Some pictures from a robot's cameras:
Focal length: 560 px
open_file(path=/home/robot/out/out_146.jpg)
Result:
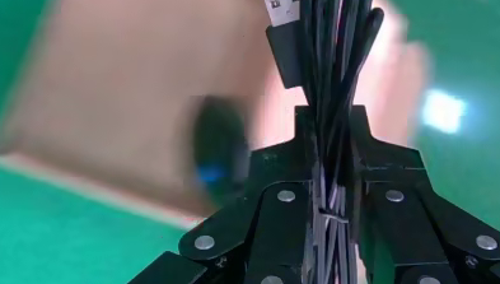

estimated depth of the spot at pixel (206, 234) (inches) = 4.2
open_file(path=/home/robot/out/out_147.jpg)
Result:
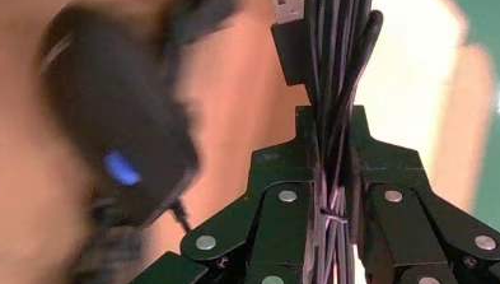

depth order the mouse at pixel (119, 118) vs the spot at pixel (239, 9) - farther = spot at pixel (239, 9)
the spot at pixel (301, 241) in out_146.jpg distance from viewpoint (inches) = 3.9
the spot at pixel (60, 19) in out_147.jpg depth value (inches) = 10.0
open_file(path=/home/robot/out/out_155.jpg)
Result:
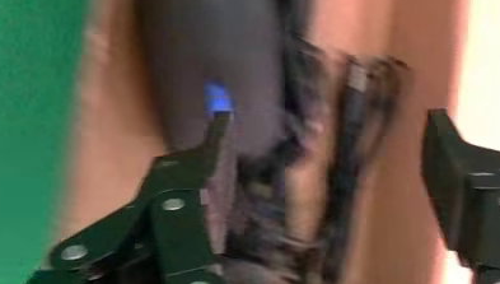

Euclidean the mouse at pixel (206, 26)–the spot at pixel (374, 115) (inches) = 4.9
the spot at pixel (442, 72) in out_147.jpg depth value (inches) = 16.8
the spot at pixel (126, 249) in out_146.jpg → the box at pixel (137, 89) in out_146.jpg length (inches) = 5.1
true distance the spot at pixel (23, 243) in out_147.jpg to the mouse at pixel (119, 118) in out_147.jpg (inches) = 3.0
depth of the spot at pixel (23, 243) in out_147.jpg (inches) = 10.5
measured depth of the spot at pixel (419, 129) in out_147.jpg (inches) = 16.5
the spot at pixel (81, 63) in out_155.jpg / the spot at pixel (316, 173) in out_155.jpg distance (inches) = 5.4
